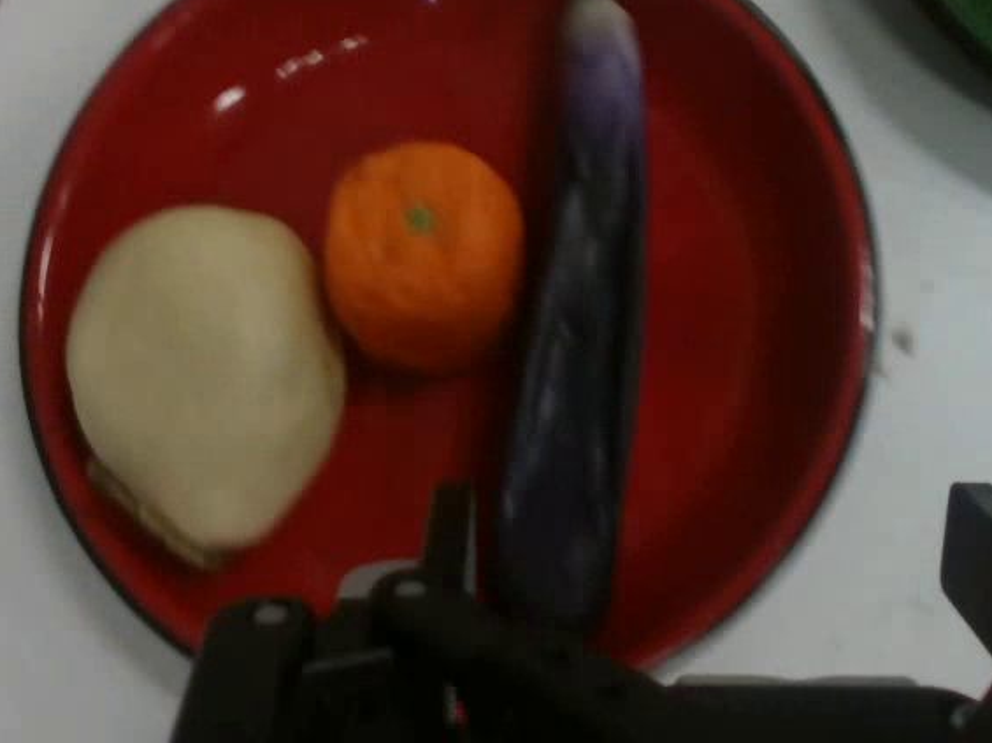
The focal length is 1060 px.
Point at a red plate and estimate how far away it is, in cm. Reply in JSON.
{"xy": [740, 165], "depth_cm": 33.4}
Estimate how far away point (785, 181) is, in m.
0.32
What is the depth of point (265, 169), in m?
0.35
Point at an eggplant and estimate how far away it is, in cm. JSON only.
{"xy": [580, 375], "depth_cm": 29.7}
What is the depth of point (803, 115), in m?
0.32
